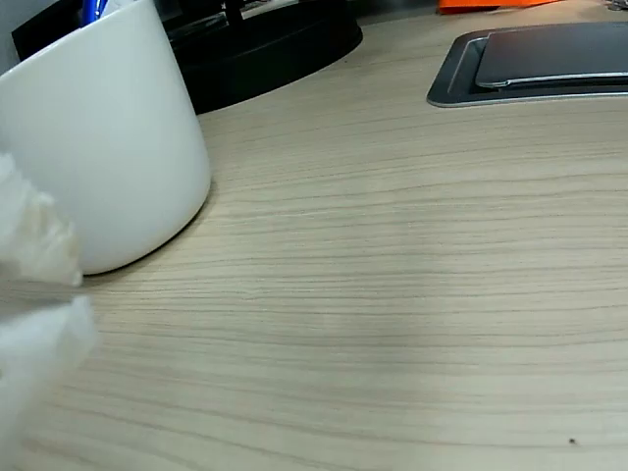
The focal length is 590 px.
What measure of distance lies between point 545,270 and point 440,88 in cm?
14.0

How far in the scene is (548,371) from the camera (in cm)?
10.9

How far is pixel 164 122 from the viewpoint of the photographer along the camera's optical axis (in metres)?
0.189

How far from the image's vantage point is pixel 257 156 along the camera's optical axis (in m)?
0.250

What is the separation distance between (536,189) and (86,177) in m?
0.140

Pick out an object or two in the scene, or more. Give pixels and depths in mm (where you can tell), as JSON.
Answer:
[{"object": "blue pen", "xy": [93, 9]}, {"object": "mug", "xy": [99, 147], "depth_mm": 171}]

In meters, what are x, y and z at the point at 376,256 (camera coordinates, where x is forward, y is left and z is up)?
(0.161, -0.010, -0.002)

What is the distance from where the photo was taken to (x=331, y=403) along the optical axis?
12.1 cm

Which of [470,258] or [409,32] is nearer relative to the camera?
[470,258]

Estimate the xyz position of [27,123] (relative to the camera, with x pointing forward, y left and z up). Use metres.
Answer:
(0.153, 0.098, 0.040)

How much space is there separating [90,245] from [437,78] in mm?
174

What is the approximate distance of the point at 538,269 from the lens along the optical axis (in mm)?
136

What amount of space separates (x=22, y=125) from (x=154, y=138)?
50 mm

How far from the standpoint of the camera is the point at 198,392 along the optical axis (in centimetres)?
13.7

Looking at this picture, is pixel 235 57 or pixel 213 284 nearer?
pixel 213 284

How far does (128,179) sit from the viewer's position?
18.2cm

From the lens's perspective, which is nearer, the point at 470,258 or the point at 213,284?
the point at 470,258

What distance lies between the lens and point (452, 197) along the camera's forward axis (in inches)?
6.85
